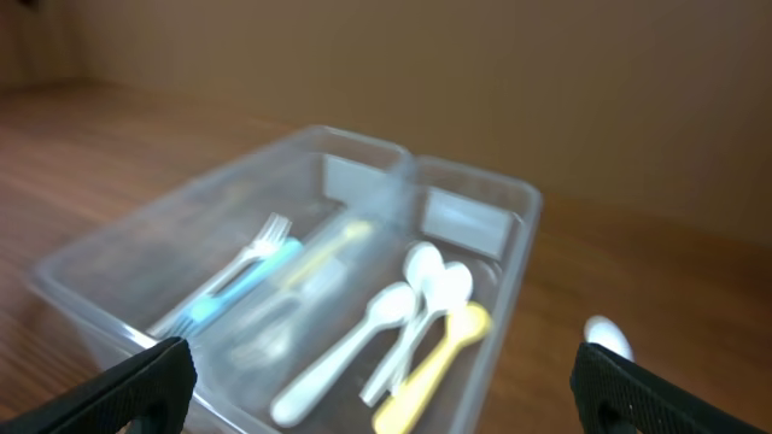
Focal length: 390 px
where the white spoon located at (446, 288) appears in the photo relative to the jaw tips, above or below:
Above.
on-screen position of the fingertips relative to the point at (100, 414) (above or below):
Above.
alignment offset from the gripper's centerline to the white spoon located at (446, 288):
Right: 5.8 cm / down: 14.2 cm.
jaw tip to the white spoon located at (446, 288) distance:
27.7 cm.
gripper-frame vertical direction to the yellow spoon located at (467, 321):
Down.
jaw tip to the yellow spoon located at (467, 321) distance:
26.5 cm.
